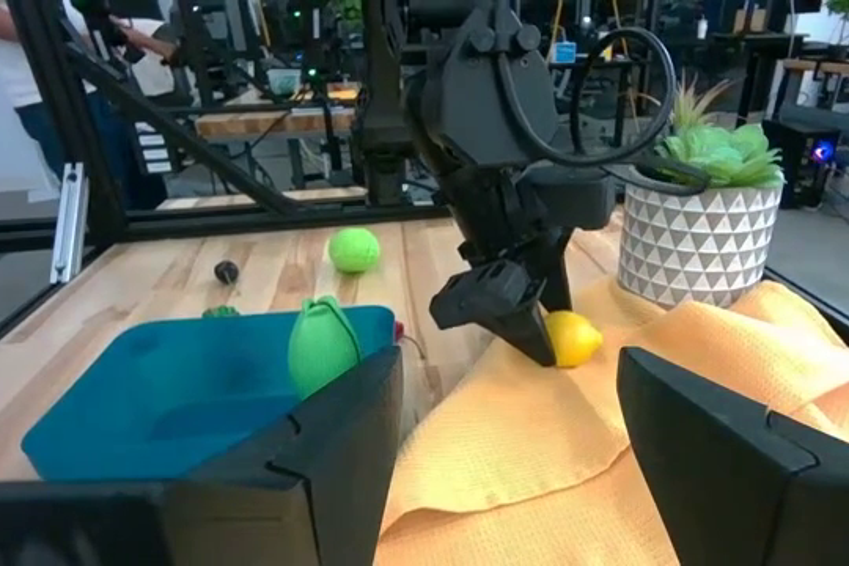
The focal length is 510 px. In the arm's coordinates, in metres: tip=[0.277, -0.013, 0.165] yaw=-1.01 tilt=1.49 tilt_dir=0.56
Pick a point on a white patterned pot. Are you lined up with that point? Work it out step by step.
White patterned pot: at (695, 238)
Spot straight below the gripper: below the image
Error right in the image ≈ 0.169 m
Error up in the image ≈ 0.308 m
Image right, in the arm's axes = (cos(yaw), sin(yaw)) = (cos(-1.01), sin(-1.01)) = (0.532, -0.847)
Image up, in the arm's axes = (-sin(yaw), cos(yaw)) = (0.847, 0.532)
Move = error right × image right + error up × image up = 0.169 × (0.532, -0.847) + 0.308 × (0.847, 0.532) = (0.351, 0.021) m
Goal = tip + move = (0.277, -0.013) + (0.351, 0.021) = (0.628, 0.008) m
Distance to move = √(0.351² + 0.021²) = 0.352 m
Lined up (within 0.02 m)? 0.352 ≥ 0.02, so no
